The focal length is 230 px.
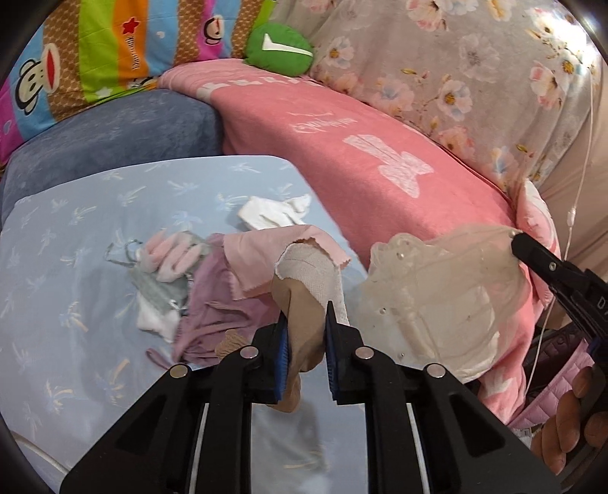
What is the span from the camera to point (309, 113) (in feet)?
1.895

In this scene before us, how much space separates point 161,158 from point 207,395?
2.143ft

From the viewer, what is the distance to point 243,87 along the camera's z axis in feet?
1.924

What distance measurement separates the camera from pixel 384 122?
0.753m

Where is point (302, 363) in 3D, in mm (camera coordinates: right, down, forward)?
(-3, 53, 98)

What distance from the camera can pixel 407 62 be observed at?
26.92 inches

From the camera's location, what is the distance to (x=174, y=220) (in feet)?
0.911

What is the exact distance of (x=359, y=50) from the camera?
29.77 inches

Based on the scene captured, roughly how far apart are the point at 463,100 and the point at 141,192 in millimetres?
1082

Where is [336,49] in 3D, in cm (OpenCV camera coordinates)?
(12.6, -93.7, 80.0)

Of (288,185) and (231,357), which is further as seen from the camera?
(288,185)

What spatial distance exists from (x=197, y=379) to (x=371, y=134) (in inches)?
27.44

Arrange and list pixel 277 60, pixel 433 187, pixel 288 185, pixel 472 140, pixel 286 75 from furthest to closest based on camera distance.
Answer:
pixel 286 75 > pixel 277 60 > pixel 472 140 > pixel 433 187 > pixel 288 185

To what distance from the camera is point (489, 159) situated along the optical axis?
2.352ft

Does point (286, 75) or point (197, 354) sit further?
point (286, 75)

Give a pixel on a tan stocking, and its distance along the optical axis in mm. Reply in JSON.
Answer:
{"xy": [300, 304], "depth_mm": 114}

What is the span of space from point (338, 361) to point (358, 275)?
0.252 m

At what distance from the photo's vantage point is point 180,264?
0.192 meters
